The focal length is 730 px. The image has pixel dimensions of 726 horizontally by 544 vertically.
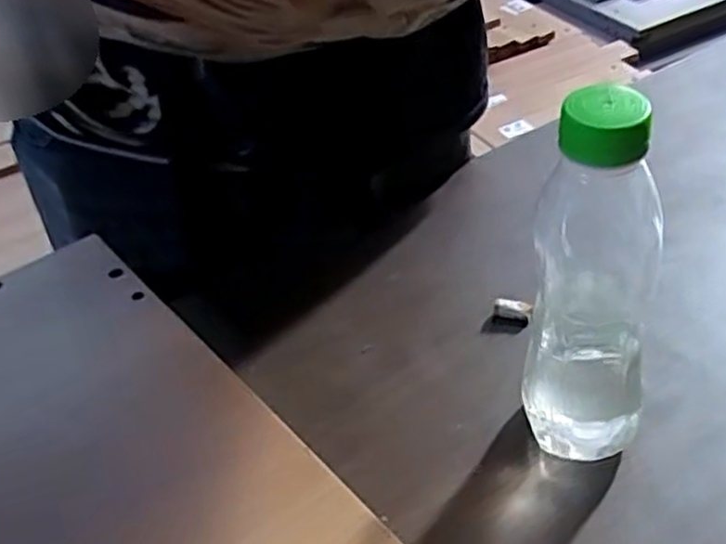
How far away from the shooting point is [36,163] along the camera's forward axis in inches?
25.88

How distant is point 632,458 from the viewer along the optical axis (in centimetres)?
41.8

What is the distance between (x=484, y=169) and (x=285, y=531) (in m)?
0.423

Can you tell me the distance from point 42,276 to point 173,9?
22.9 cm

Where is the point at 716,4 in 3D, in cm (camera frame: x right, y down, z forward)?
(83.7, -62.8, 169.2)

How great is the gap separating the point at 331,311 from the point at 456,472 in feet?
0.602

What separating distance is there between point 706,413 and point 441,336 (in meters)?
0.198

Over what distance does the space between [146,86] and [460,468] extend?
1.150 ft

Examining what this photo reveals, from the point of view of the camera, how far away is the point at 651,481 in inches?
16.02

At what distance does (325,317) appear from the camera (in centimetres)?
57.7

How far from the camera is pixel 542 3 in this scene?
170.1 centimetres

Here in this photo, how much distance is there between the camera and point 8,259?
185.5 centimetres

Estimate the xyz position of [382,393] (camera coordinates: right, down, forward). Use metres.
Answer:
(0.016, 0.085, 0.503)

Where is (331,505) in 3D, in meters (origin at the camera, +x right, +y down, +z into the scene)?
(-0.014, 0.116, 0.355)

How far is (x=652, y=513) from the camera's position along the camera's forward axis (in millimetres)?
392

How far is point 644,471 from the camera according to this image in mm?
412

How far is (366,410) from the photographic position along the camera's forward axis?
493 millimetres
